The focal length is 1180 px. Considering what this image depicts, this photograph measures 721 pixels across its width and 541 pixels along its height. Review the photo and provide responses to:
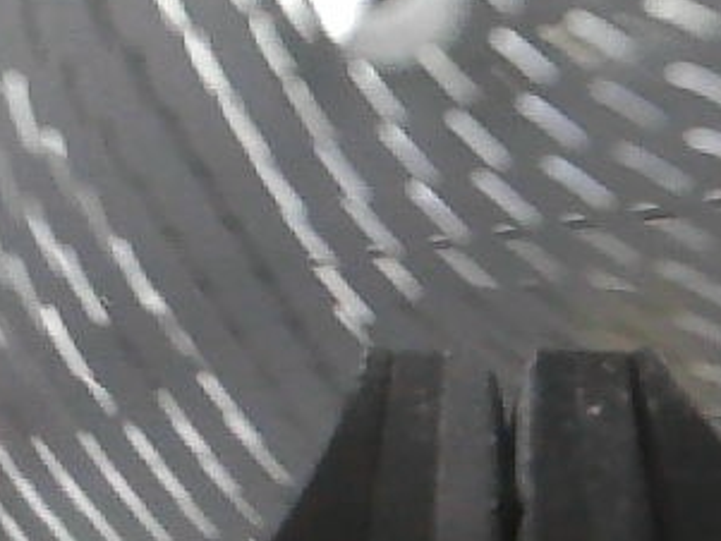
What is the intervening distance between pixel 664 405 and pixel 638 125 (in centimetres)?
14.3

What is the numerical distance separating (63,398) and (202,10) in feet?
0.477

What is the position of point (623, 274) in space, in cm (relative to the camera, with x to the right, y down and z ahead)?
(5.8, 0.1, 25.9)

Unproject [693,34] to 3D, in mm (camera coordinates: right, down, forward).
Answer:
(61, -43, 210)

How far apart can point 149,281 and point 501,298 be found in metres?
0.092

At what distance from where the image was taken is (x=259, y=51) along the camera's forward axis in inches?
9.83

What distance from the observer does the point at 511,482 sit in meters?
0.088

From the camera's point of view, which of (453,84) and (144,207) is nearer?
(453,84)

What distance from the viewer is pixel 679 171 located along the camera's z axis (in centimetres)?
23.1

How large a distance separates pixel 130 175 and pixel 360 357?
0.072m

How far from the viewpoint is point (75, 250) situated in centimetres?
31.1

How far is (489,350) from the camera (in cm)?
28.8

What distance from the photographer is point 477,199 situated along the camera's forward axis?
257mm

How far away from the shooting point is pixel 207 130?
0.271m

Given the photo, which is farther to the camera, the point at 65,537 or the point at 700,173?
the point at 65,537

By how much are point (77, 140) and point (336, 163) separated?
0.206 feet

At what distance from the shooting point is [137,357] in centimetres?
33.2

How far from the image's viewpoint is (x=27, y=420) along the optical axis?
0.363 m

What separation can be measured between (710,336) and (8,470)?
0.220 m

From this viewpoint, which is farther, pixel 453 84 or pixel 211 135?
pixel 211 135

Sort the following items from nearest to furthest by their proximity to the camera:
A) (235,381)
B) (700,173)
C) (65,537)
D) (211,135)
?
(700,173), (211,135), (235,381), (65,537)

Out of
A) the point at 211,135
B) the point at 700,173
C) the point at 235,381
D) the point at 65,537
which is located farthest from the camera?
the point at 65,537

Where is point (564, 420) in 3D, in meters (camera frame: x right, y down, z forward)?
(0.016, 0.012, 0.092)
